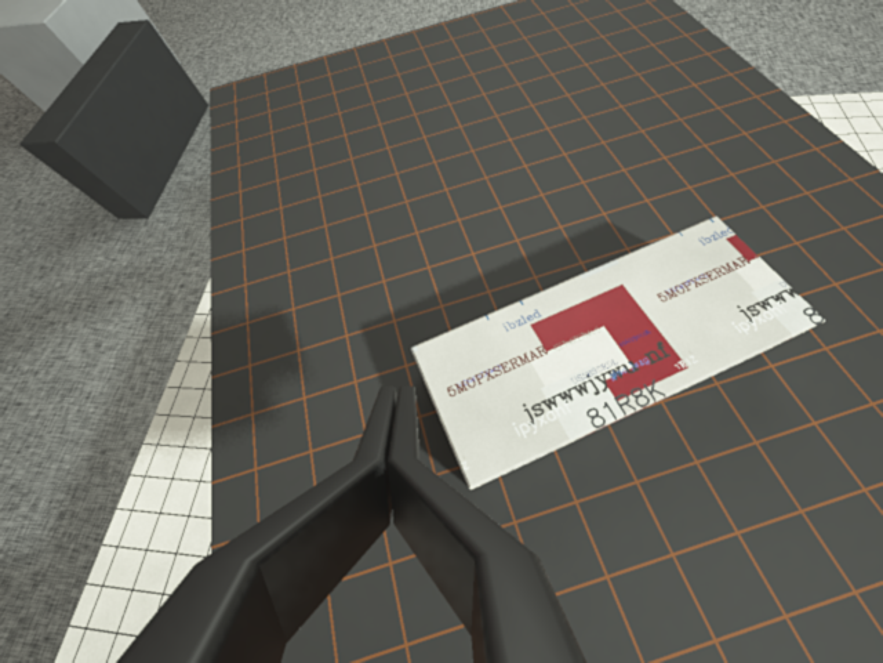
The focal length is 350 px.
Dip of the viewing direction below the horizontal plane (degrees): 65 deg
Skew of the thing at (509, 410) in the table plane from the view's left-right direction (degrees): 23 deg
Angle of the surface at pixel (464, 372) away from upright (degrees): 90 deg
